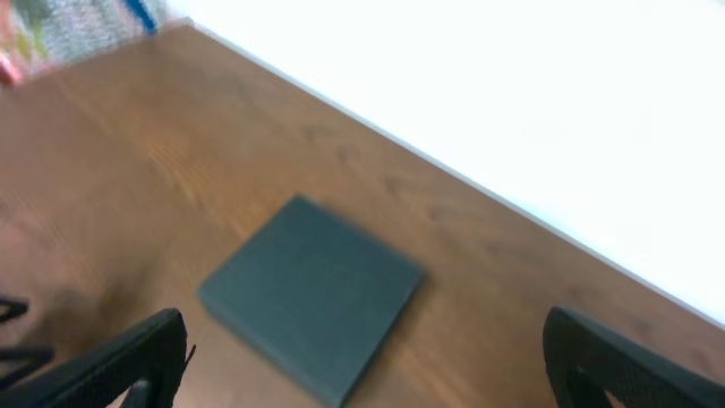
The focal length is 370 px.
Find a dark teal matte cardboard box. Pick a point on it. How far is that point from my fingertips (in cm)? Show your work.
Where the fingertips would meet: pixel (358, 337), depth ≈ 9.5 cm
Dark teal matte cardboard box: pixel (308, 294), depth ≈ 42.4 cm
Ahead = object depth - fingertip depth = 42.4 - 9.5 = 32.9 cm
Right of the fingertips ≈ -5.8 cm
Down from the fingertips ≈ 7.1 cm
Distance = sqrt(ahead^2 + right^2 + down^2) = sqrt(32.9^2 + (-5.8)^2 + 7.1^2) = 34.2 cm
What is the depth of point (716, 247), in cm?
50.2
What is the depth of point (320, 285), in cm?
43.3
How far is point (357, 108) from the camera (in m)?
0.784
